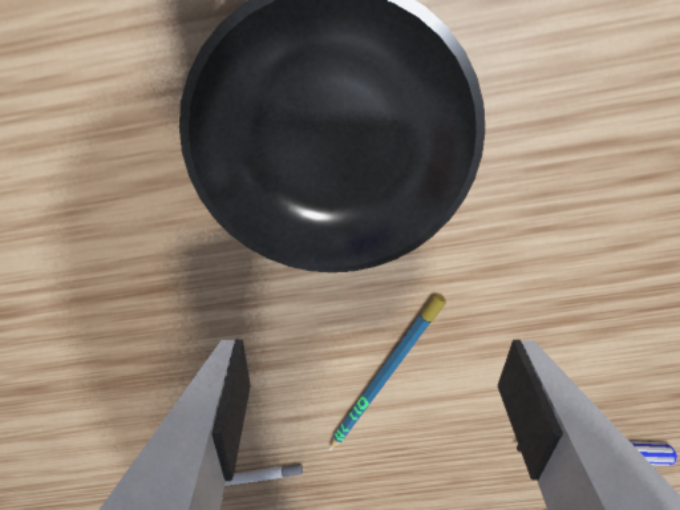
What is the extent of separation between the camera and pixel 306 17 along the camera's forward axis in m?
0.13

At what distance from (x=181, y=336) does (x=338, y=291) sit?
0.09 metres

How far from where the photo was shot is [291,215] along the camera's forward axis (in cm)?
17.8

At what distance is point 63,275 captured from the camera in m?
0.20

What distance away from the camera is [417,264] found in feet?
0.67

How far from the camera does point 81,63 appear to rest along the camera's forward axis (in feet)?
0.49

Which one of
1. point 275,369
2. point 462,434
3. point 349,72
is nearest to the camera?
point 349,72

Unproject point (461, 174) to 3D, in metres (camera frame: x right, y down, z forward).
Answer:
(0.044, -0.029, 0.158)

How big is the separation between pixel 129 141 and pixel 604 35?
6.81 inches

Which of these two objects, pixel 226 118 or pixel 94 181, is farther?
pixel 94 181

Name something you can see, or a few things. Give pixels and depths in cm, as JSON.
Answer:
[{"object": "bowl", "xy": [332, 129], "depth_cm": 16.1}, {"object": "pencil", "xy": [391, 365], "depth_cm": 23.3}]

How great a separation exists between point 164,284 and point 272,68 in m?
0.11

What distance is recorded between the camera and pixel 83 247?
19.4cm

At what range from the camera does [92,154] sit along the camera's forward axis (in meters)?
0.17

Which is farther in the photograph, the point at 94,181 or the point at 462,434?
the point at 462,434

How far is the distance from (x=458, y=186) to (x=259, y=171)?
75 millimetres

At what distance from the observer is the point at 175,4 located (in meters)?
0.14

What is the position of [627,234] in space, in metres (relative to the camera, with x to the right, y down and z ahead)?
(0.128, -0.009, 0.195)
